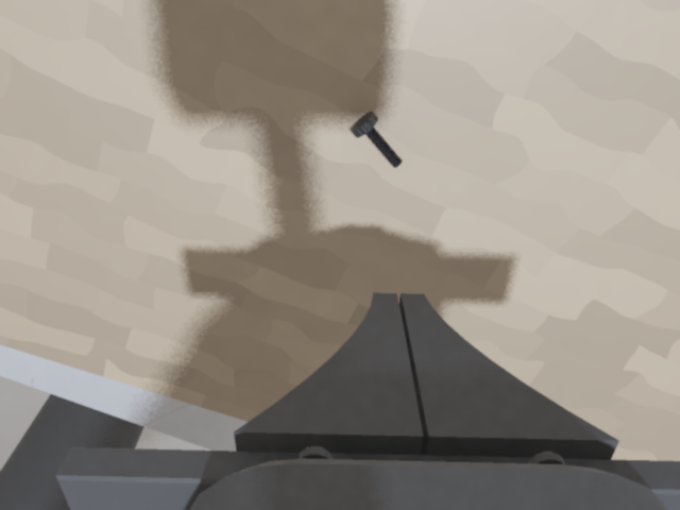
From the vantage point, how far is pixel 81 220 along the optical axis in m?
0.202

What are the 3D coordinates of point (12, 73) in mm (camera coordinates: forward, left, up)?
(173, 108, 59)

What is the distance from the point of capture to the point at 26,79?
174mm

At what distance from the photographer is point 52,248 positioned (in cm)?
21.0

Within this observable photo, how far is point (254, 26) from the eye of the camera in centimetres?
16.3

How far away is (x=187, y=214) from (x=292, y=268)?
0.045 m

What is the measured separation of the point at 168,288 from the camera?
218mm

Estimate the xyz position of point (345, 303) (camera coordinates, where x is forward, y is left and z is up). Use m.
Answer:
(0.219, -0.002, -0.020)

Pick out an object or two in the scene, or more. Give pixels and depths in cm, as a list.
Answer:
- bolt (375, 137): 17.4 cm

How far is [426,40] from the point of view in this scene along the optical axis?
0.535 feet

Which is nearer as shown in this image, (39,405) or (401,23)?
(401,23)

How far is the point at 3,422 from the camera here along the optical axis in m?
1.519

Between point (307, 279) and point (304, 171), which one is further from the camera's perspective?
point (307, 279)

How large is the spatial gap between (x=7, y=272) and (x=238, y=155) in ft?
0.373

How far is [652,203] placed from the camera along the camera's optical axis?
0.624 feet

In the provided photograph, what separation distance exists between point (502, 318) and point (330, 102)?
4.50 inches

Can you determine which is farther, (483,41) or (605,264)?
(605,264)
